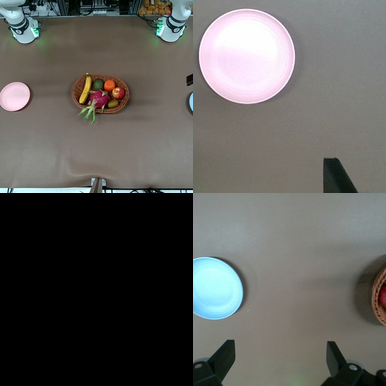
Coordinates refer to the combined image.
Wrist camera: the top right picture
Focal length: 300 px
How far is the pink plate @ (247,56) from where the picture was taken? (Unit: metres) about 0.624 m
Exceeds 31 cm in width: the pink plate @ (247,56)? nope
